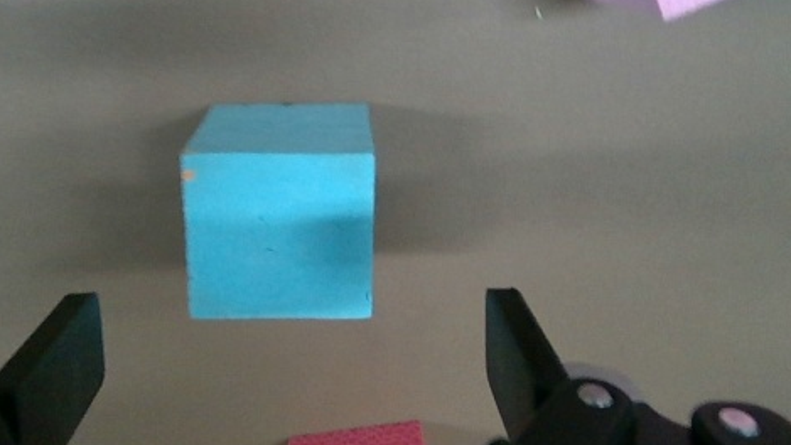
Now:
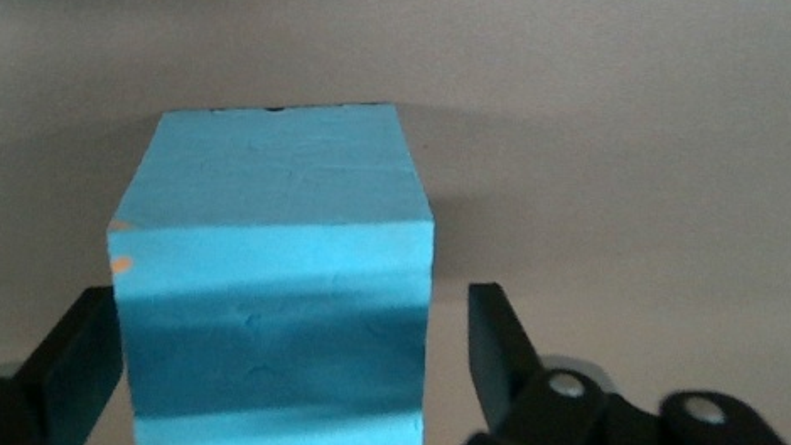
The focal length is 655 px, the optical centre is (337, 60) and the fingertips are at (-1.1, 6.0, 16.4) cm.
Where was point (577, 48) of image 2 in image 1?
[493, 67]
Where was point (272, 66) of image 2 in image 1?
[285, 80]
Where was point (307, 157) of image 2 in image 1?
[304, 126]
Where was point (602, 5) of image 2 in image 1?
[509, 39]
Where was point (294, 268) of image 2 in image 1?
[291, 182]
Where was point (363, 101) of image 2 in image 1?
[346, 101]
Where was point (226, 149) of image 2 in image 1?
[253, 122]
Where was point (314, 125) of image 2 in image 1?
[311, 112]
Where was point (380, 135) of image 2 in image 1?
[353, 117]
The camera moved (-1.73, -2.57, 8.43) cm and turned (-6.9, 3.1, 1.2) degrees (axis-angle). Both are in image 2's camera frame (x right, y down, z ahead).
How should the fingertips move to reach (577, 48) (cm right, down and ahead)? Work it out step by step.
Match in image 1: (493, 67)
Lens distortion: small
With the camera's turn undone = (493, 67) rotated by (6.9, -3.1, -1.2) degrees = (456, -15)
Shift in x = 456 - 577 = -121 px
Pixels from centre = 456 - 337 = 119 px
Depth = (focal length · move right - pixels from centre · move ahead) / shift = (655 · (-1.73) - 119 · 8.43) / (-121) = (-1133.15 - 1003.17) / (-121) = -2136.32 / (-121) = 17.7 cm
Right of the camera = (x - centre x) · depth / focal length = (577 - 337) · 17.7 / 655 = 6.5 cm
Down from the camera = (y - centre y) · depth / focal length = (48 - 60) · 17.7 / 655 = -0.3 cm
Offset = (right, down, depth) - fingertips = (6.5, -0.3, 17.7) - (-1.1, 6.0, 16.4) = (7.6, -6.3, 1.3) cm
Between the fingers? no
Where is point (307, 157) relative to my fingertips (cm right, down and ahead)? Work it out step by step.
Match in image 1: (304, 126)
Lens distortion: small
With the camera's turn undone = (304, 126) rotated by (6.9, -3.1, -1.2) degrees = (269, 48)
Shift in y = 48 - 157 = -109 px
Pixels from centre = 48 - 60 = -12 px
Depth = (focal length · move down - pixels from centre · move ahead) / shift = (655 · (-2.57) - (-12) · 8.43) / (-109) = (-1683.35 - (-101.16)) / (-109) = -1582.19 / (-109) = 14.5 cm
Right of the camera = (x - centre x) · depth / focal length = (307 - 337) · 14.5 / 655 = -0.7 cm
Down from the camera = (y - centre y) · depth / focal length = (157 - 60) · 14.5 / 655 = 2.1 cm
Offset = (right, down, depth) - fingertips = (-0.7, 2.1, 14.5) - (-1.1, 6.0, 16.4) = (0.4, -3.9, -1.9) cm
Between the fingers? no
